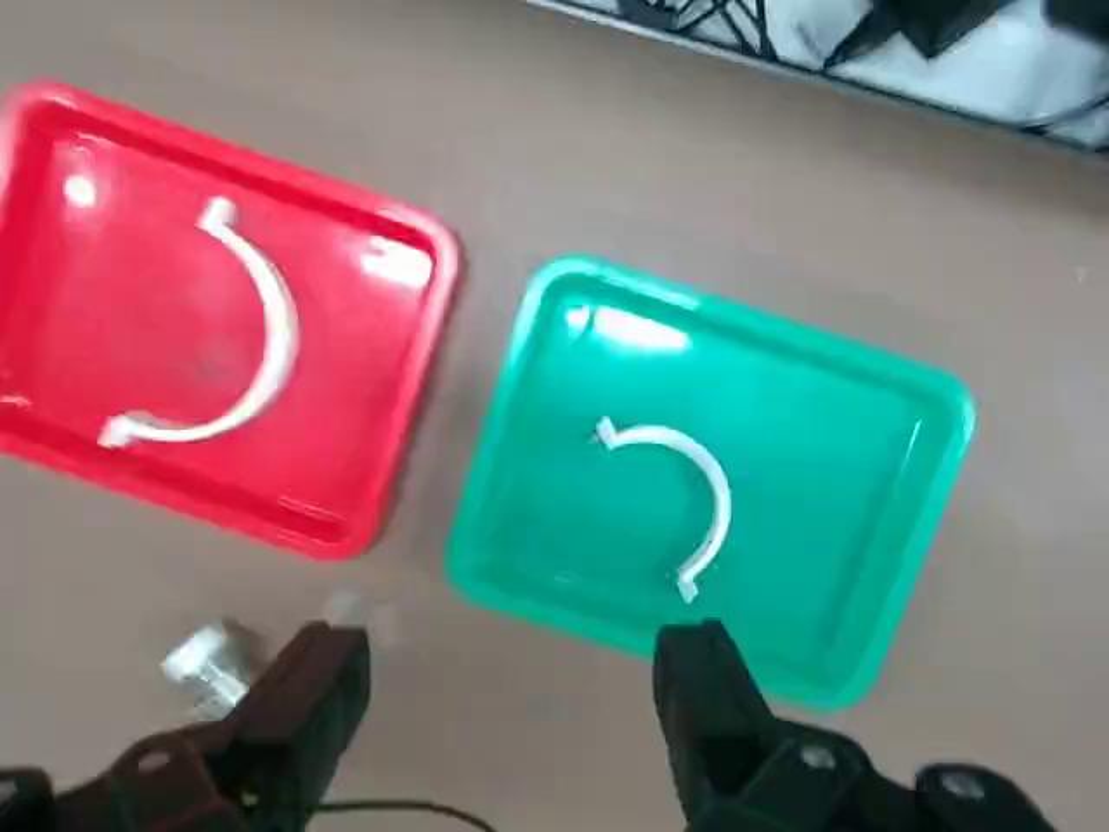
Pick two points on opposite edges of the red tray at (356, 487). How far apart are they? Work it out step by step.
Actual span ≈ 26.3 cm
Edge pixels: (132, 496), (249, 151)
Span in the image = √((249 − 132)² + (496 − 151)²) = 364 px
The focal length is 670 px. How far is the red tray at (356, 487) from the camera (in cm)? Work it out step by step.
Depth = focal length × actual span ÷ span in the image = 670 × 26.3 ÷ 364 = 48.4 cm
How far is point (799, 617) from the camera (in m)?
0.518
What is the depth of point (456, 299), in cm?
49.4
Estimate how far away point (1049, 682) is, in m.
0.522
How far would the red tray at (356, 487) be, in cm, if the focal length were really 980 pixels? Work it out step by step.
Depth = focal length × actual span ÷ span in the image = 980 × 26.3 ÷ 364 = 70.8 cm
